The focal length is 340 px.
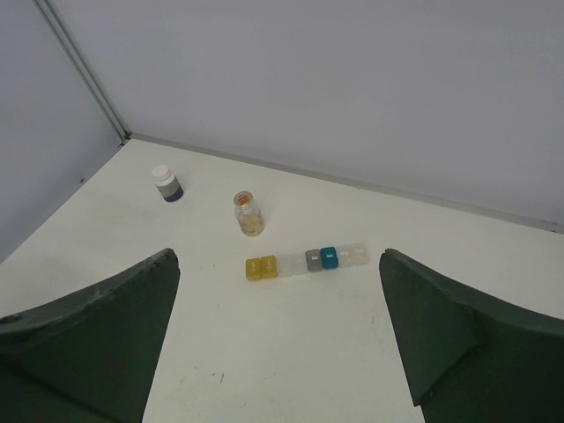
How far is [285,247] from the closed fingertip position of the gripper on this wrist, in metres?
0.550

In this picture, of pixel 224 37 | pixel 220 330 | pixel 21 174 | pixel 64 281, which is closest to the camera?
pixel 220 330

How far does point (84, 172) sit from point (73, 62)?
0.299 meters

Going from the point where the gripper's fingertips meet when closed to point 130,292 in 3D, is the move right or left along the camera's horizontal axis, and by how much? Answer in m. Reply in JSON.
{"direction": "left", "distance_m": 0.043}

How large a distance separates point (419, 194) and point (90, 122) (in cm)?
91.1

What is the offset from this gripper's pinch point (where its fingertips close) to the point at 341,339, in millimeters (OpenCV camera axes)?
(97, 190, 415)

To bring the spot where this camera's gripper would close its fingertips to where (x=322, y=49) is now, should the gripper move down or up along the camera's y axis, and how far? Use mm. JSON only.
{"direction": "up", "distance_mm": 303}

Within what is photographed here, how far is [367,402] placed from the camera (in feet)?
1.644

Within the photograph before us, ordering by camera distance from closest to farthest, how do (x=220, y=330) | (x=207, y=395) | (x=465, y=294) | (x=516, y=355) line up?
(x=516, y=355) < (x=465, y=294) < (x=207, y=395) < (x=220, y=330)

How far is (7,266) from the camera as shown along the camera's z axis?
770 mm

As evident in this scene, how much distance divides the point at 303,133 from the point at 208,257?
1.108 ft

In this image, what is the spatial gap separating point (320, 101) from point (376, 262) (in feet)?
1.084

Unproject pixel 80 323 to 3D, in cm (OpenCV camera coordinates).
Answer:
(-4.5, 2.4, 7.6)

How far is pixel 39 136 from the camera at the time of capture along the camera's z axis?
2.831ft

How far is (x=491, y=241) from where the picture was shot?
64.0 centimetres

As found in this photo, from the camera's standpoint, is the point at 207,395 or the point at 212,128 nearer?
the point at 207,395

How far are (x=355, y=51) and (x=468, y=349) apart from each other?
1.912 ft

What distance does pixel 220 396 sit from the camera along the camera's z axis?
21.07 inches

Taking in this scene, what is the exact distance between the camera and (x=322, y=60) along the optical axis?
1.992ft

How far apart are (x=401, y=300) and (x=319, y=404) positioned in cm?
46.1

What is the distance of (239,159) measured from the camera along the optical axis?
2.955 feet

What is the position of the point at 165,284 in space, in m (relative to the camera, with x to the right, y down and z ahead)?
(-0.045, 0.027, 0.131)

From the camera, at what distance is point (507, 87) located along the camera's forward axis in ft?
1.688

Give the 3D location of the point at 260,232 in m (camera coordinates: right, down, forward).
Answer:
(-0.049, 0.039, 0.729)

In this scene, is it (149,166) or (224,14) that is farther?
(149,166)

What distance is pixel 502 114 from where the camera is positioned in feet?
1.792
